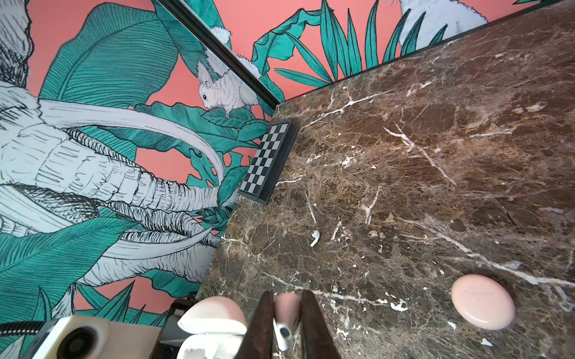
How far does the camera sit from pixel <173, 39>? Give it in cm. Roughly is fine. Tell me briefly.
That's 61 cm.
Pixel <219, 334> and pixel <390, 61>: which one is nearer to the camera? Tell me briefly.
Pixel <219, 334> is the nearer one.
between pixel <201, 237> and pixel <131, 246> which is further from camera
Tell me briefly.
Pixel <201, 237> lies farther out.
distance camera pixel <336, 79>
Give it in cm. Roughly is fine. Tell me briefly.
That's 62 cm.
Estimate the distance between the camera and pixel <128, 190>. Give it in cm. Roughly is fine. Tell me briefly.
Depth: 55 cm.
How far is pixel <131, 246> from pixel <336, 79>? Give it in cm. Roughly is fine. Tell me briefly.
Close to 76 cm.
Measure pixel <201, 237> to pixel <128, 190>, straight line. Give it in cm. Roughly is fine. Tell me briefly.
About 25 cm, straight-line.
